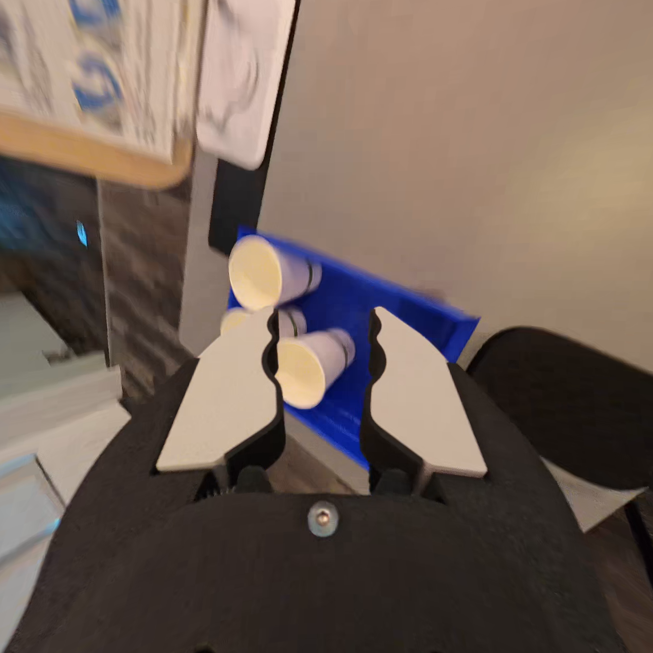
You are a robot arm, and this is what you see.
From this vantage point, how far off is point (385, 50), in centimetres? 30.8
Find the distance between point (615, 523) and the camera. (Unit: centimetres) 90.7
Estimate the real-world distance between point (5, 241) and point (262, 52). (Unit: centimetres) 593.9
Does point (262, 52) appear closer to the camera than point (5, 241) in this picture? Yes.
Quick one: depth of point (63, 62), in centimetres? 24.7
